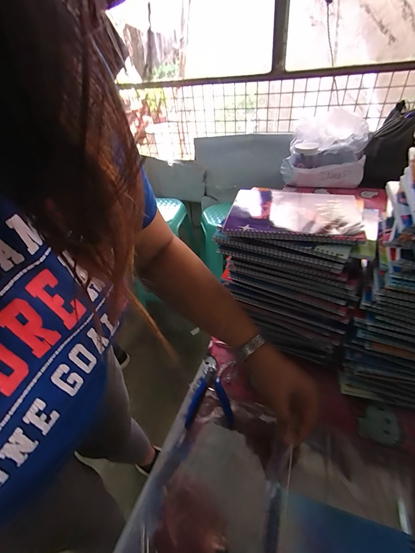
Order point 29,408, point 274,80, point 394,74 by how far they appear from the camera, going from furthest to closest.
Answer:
point 274,80 → point 394,74 → point 29,408

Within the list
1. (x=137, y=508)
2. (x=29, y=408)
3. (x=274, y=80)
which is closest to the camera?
(x=29, y=408)

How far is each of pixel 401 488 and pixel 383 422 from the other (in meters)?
0.086

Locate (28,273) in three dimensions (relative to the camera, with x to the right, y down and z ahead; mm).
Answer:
(-134, -2, 193)

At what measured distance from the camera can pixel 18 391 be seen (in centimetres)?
18.8

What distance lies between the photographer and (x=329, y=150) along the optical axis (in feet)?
3.610

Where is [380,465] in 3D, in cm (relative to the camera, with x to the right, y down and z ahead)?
(26.2, 28.6, 39.0)

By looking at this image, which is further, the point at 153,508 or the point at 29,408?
the point at 153,508

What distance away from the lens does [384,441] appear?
1.342ft

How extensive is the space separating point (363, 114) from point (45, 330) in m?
1.622

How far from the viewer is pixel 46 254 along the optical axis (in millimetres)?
200

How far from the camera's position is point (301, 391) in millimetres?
319

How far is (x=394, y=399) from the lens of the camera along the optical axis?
433mm

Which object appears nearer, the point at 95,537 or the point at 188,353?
the point at 95,537

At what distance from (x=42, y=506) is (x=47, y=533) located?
0.300ft

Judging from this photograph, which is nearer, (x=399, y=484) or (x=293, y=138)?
(x=399, y=484)

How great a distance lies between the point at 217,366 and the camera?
534mm

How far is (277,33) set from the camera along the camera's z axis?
1.028 meters

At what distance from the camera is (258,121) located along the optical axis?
1.291 metres

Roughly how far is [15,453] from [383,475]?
47.6 cm

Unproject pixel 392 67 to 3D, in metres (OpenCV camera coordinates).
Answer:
(0.728, -0.823, 1.015)

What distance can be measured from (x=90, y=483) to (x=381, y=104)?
65.76 inches

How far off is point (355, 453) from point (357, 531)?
0.416 feet
